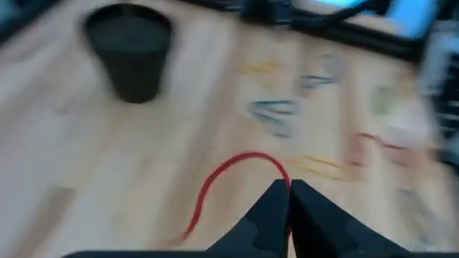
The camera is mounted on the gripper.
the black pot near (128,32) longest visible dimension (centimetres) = 13.0
